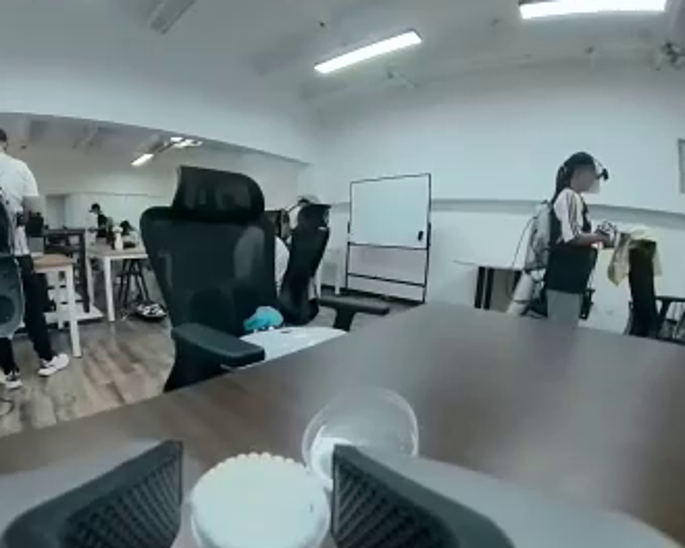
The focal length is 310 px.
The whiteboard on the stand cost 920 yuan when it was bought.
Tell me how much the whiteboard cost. 920 yuan
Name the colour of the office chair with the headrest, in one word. Black
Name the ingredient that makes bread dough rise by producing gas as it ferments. Yeast
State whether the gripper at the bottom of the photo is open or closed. Open
If I'm looking through this camera, how far away is the surface at (500, 71), in m? Number only. 3.7
Camera distance of the surface at (265, 28), in m? Number only. 3.3
farther from camera: the surface at (7, 57) or the surface at (486, 117)? surface at (486, 117)
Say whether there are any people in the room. Yes, there are people in the room.
depth of the whiteboard seen at (388, 215)
Report lengths in m. Number only. 4.3
